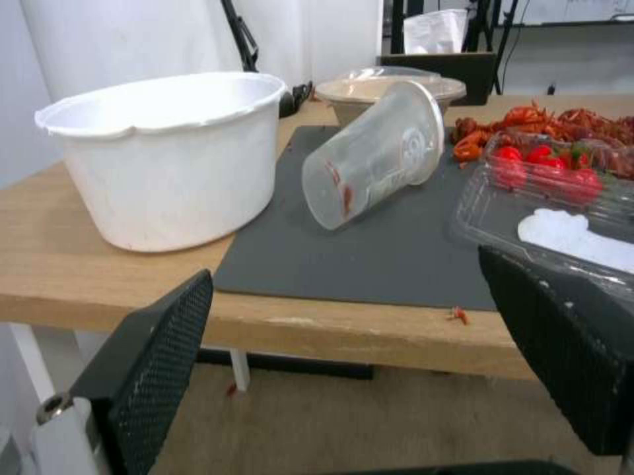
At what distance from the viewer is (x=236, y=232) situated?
0.320m

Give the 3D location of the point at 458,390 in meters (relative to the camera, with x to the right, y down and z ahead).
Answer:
(0.491, 0.384, 1.111)

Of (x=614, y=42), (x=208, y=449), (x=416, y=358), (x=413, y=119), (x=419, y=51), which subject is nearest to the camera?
(x=416, y=358)

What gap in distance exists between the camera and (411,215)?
32.9cm

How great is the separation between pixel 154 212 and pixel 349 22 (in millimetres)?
606

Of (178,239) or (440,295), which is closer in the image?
(440,295)

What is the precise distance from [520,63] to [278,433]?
296.4 cm

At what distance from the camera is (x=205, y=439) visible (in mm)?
1042

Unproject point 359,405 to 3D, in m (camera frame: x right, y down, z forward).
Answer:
(0.145, 0.409, 1.078)

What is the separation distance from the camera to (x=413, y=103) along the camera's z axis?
329mm

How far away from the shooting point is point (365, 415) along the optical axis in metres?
1.052

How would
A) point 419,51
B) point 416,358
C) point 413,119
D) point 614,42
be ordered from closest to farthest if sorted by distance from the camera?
point 416,358 < point 413,119 < point 419,51 < point 614,42

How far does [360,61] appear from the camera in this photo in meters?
0.750

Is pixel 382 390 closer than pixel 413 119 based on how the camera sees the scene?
No

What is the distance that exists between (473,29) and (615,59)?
1638 mm

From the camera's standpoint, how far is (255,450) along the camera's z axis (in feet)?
3.257

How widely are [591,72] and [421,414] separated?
9.635ft

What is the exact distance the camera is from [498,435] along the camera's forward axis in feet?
3.237

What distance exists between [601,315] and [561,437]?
1225 mm

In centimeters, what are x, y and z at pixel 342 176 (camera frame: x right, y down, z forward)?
(2.3, -4.3, 28.3)

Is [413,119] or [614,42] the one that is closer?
[413,119]

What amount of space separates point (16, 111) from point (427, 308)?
1.029 metres

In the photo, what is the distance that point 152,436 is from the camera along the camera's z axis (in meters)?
0.079
